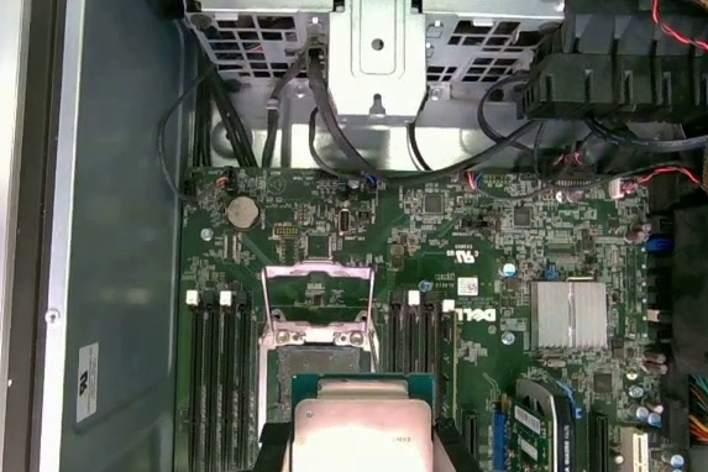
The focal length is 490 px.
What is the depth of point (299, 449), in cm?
14.8
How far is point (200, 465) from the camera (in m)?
0.305
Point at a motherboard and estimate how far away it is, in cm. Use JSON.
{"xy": [504, 295], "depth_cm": 31.5}
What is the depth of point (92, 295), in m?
0.205
